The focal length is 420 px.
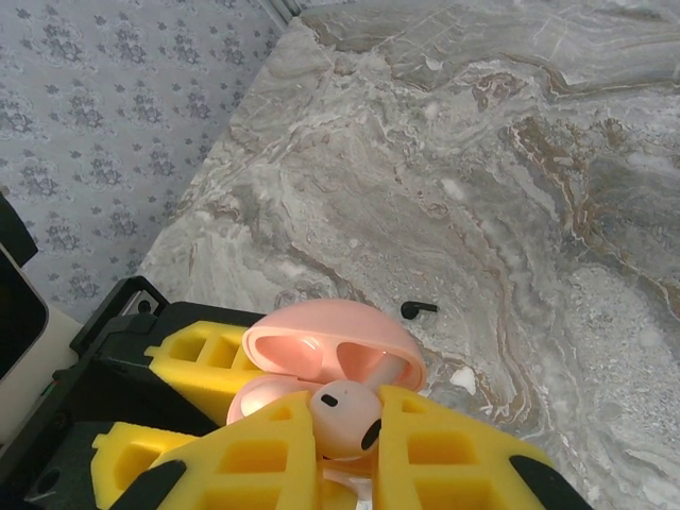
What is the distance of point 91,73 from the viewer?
0.57 meters

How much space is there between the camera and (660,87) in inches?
13.07

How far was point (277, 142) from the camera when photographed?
1.905ft

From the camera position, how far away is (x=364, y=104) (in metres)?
0.52

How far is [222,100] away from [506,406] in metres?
0.65

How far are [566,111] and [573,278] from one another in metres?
0.16

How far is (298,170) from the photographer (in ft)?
1.74

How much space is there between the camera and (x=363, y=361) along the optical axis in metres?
0.10

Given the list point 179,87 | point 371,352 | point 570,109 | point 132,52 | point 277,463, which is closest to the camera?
point 277,463

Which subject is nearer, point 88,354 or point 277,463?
point 277,463

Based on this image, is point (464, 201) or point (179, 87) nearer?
point (464, 201)

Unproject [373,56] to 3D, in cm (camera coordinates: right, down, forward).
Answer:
(4.1, -26.1, 54.5)

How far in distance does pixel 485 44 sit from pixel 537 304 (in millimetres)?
300

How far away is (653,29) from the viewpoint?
354 mm

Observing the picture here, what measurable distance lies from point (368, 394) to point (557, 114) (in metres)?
0.38

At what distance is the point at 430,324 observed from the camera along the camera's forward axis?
0.36 m

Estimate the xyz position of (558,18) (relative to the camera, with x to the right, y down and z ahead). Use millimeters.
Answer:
(217, -237, 412)
